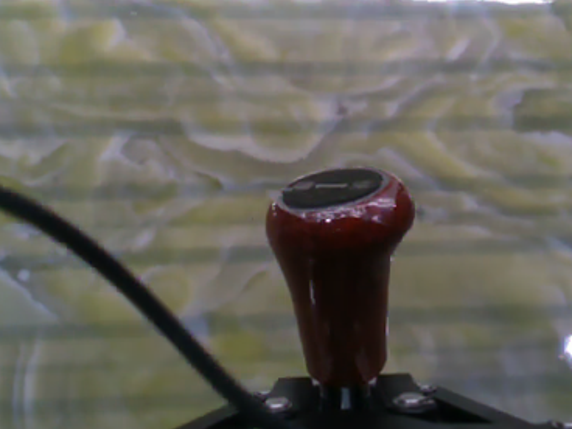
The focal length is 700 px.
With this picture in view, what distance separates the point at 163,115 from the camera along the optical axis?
0.435 meters

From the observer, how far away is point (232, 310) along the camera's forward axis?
404 millimetres

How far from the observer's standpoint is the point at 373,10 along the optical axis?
449mm

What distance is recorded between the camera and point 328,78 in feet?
1.437

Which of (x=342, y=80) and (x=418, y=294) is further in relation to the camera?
(x=342, y=80)

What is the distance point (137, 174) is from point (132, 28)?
97mm

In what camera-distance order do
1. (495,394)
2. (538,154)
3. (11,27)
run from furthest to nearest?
(11,27), (538,154), (495,394)

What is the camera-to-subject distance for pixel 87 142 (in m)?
0.432

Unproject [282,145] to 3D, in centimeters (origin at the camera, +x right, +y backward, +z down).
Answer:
(-0.2, -42.8, -4.2)

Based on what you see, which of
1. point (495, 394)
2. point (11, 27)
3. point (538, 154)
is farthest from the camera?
point (11, 27)

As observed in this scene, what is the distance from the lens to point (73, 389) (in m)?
0.396

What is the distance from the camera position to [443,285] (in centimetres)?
40.3

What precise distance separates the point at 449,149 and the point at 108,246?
21.0 cm

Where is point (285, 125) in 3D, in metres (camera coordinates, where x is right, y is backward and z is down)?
(0.000, -0.431, -0.055)

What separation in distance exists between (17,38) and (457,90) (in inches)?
10.81

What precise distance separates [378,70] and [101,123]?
0.565 feet

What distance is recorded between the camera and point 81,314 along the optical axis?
406 mm

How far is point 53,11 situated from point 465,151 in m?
0.271

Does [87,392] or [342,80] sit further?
[342,80]

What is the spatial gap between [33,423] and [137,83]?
20.1cm

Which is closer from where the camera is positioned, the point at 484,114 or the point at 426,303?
the point at 426,303

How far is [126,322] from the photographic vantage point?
0.404 m

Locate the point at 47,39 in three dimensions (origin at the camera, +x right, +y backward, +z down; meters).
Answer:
(-0.146, -0.450, -0.108)
